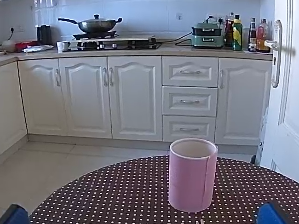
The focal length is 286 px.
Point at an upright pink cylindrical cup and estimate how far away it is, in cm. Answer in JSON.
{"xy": [191, 181], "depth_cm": 44.9}
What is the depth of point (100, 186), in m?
0.56
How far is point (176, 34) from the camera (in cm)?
236.5
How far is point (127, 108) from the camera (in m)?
2.13
